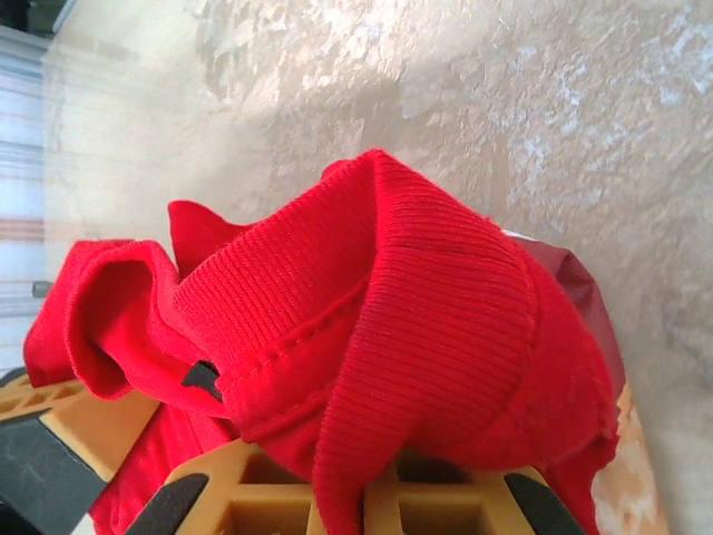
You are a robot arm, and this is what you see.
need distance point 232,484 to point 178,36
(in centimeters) 29.7 centimeters
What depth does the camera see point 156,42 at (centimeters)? 30.7 centimeters
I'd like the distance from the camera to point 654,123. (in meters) 0.100 meters
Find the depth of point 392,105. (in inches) 6.1 inches
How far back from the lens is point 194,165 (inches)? 10.4 inches
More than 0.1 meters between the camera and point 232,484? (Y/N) N
